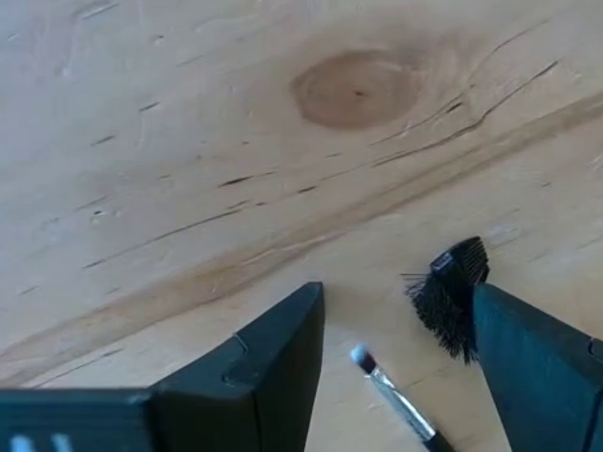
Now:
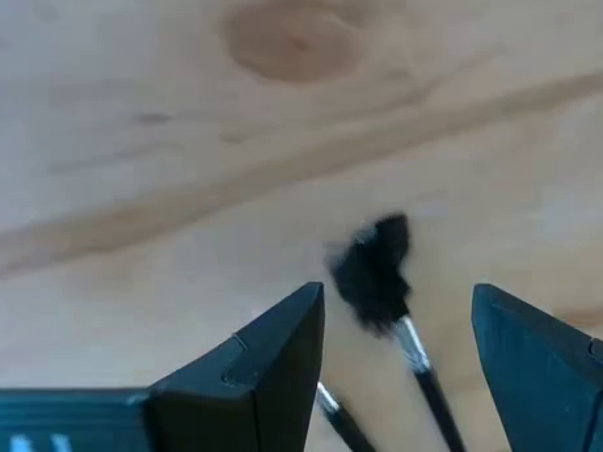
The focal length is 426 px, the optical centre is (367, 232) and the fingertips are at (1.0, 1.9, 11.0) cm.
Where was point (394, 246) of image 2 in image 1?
[470, 269]
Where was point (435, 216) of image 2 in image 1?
[512, 235]
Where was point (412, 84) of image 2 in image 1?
[469, 112]
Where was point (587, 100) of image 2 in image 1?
out of view
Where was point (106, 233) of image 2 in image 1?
[206, 288]
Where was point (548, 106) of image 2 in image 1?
out of view
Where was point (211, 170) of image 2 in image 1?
[291, 220]
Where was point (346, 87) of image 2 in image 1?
[407, 125]
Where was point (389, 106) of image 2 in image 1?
[451, 137]
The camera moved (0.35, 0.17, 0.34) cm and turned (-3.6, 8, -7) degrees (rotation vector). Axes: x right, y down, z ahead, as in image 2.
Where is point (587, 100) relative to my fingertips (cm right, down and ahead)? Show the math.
Same point in image 1: out of view, so can't triangulate
Depth ≈ 10.6 cm
Right of the camera = (x − centre x) × depth ÷ focal length = (587 − 367) × 10.6 ÷ 426 = 5.5 cm
Down from the camera = (y − centre y) × depth ÷ focal length = (100 − 232) × 10.6 ÷ 426 = -3.3 cm
Offset = (right, down, depth) − fingertips = (5.5, -3.3, 10.6) − (1.0, 1.9, 11.0) = (4.5, -5.2, -0.4) cm
Is that point where the fingertips would close? no
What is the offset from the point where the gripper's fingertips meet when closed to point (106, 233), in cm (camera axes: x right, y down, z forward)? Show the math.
Same point in image 1: (206, 288)
Lens distortion: small
Corrected for the turn = (206, 288) rotated by (3.6, -8, 7) degrees = (130, 239)
Shift in x = 130 − 106 = 24 px
Pixels from centre = 130 − 367 = -237 px
Depth = (focal length × move right − pixels from centre × move ahead) ÷ shift = (426 × 0.35 − (-237) × 0.34) ÷ 24 = (149.1 − (-80.58)) ÷ 24 = 229.68 ÷ 24 = 9.6 cm
Right of the camera = (x − centre x) × depth ÷ focal length = (106 − 367) × 9.6 ÷ 426 = -5.9 cm
Down from the camera = (y − centre y) × depth ÷ focal length = (233 − 232) × 9.6 ÷ 426 = 0.0 cm
Offset = (right, down, depth) − fingertips = (-5.9, 0.0, 9.6) − (1.0, 1.9, 11.0) = (-6.9, -1.9, -1.4) cm
Is that point where the fingertips would close? no
